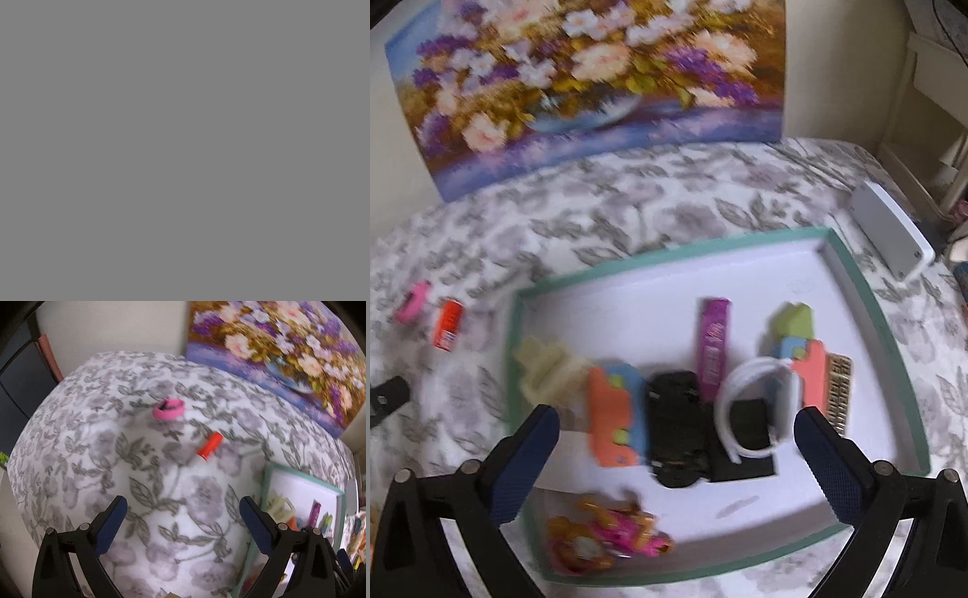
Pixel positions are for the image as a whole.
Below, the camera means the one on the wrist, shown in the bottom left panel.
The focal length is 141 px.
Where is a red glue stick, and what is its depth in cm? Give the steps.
Location: (209, 445)
Edges: (194, 467), (219, 433)
Apparent size = sqrt((219 - 194)**2 + (467 - 433)**2) = 42 px
True size ~ 6.8 cm
Depth = focal length * true size / apparent size = 141 * 6.8 / 42 = 22.8 cm
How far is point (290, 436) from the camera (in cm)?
24.3
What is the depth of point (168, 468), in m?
0.221
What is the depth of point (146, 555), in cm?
16.5
